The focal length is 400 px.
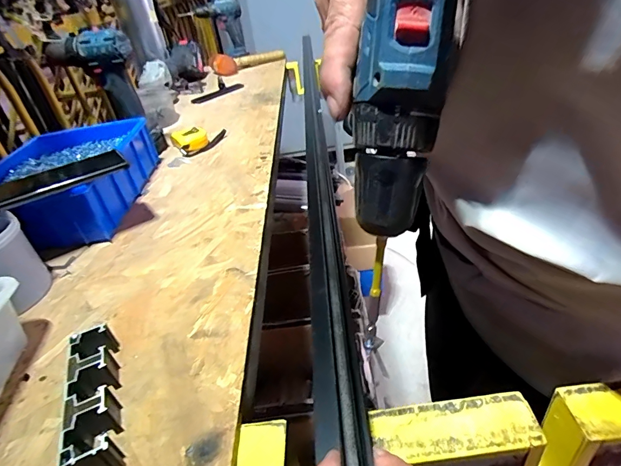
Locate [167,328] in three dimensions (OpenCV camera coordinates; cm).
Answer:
(-14.3, 9.7, 40.2)

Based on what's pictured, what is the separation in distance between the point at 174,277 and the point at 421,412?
0.317m

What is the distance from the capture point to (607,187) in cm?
22.3

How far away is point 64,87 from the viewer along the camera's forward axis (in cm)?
185.5

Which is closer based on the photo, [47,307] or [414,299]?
[47,307]

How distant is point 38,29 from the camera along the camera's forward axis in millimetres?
970

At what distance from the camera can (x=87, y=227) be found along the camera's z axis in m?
0.563

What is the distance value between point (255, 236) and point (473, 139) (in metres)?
0.309

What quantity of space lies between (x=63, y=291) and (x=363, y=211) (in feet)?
1.381

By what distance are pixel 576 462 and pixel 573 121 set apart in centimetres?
25.2

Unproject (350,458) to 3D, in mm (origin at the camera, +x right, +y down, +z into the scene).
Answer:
(25, 137, 234)

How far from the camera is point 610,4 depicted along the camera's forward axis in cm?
17.5

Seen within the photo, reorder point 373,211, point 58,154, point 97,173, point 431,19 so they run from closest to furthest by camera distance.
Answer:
point 431,19, point 373,211, point 97,173, point 58,154

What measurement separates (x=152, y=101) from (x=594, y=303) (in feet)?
3.190

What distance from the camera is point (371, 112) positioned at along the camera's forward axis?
207mm

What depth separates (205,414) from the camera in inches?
12.29

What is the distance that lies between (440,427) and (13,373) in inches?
15.38

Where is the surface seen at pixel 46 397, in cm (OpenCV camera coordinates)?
(-23.1, 14.5, 35.2)

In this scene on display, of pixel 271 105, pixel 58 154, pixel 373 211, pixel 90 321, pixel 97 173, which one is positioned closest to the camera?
pixel 373 211

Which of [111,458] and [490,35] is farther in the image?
[111,458]

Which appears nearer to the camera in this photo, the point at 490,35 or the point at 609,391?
the point at 490,35

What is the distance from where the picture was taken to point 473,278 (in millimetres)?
400

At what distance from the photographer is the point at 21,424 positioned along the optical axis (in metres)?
0.332
